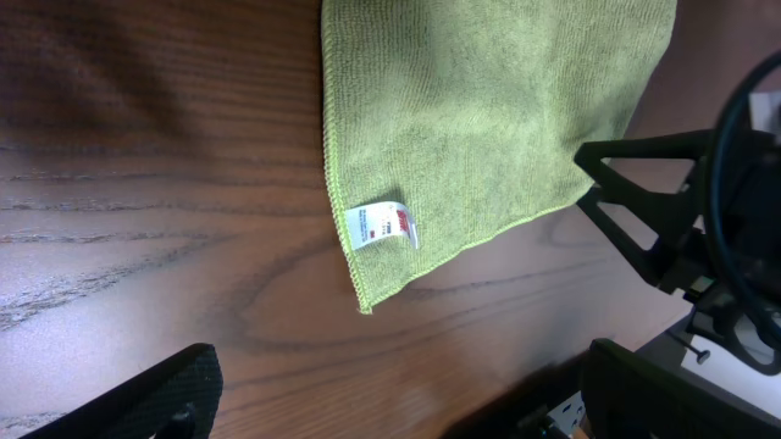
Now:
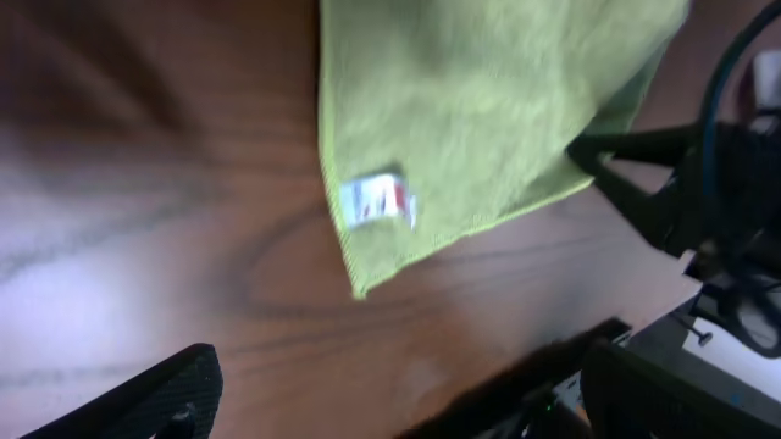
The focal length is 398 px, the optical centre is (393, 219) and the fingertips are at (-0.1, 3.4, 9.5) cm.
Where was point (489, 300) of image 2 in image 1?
[483, 327]
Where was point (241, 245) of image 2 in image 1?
[242, 283]
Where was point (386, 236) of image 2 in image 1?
[392, 255]
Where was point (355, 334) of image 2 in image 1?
[352, 365]
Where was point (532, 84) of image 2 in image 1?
[523, 109]
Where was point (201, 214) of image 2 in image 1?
[205, 255]
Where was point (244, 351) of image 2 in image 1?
[242, 386]
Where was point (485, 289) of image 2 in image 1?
[478, 317]
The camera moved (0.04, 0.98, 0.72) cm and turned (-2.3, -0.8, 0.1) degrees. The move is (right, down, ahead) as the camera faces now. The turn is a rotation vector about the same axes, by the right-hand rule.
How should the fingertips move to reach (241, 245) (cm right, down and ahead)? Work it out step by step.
Match in image 1: (242, 283)
Lens distortion: small
With the camera's turn undone = (242, 283) rotated by (2.3, 0.8, -0.1) degrees = (249, 267)
Parallax in y = 267 - 245 = 22 px
Pixels from centre = 267 - 219 = 48 px
Depth = (focal length × move down - pixels from centre × move ahead) / parallax = (398 × 0.98 - 48 × 0.72) / 22 = (390.04 - 34.56) / 22 = 355.48 / 22 = 16.2 cm
Right of the camera = (x - centre x) × depth / focal length = (241 - 393) × 16.2 / 398 = -6.2 cm
Down from the camera = (y - centre y) × depth / focal length = (245 - 219) × 16.2 / 398 = 1.1 cm
From the fingertips = (right, down, depth) - fingertips = (-6.2, 1.1, 16.2) - (-0.1, 3.4, 9.5) = (-6.1, -2.3, 6.7) cm
Would the fingertips close on that exact spot? no
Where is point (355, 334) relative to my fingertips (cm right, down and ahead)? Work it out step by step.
Match in image 1: (352, 365)
Lens distortion: small
With the camera's turn undone = (352, 365) rotated by (2.3, 0.8, -0.1) degrees = (358, 347)
Parallax in y = 347 - 334 = 13 px
Pixels from centre = 347 - 219 = 128 px
Depth = (focal length × move down - pixels from centre × move ahead) / parallax = (398 × 0.98 - 128 × 0.72) / 13 = (390.04 - 92.16) / 13 = 297.88 / 13 = 22.9 cm
Right of the camera = (x - centre x) × depth / focal length = (355 - 393) × 22.9 / 398 = -2.2 cm
Down from the camera = (y - centre y) × depth / focal length = (334 - 219) × 22.9 / 398 = 6.6 cm
From the fingertips = (right, down, depth) - fingertips = (-2.2, 6.6, 22.9) - (-0.1, 3.4, 9.5) = (-2.1, 3.2, 13.4) cm
Would the fingertips close on that exact spot? no
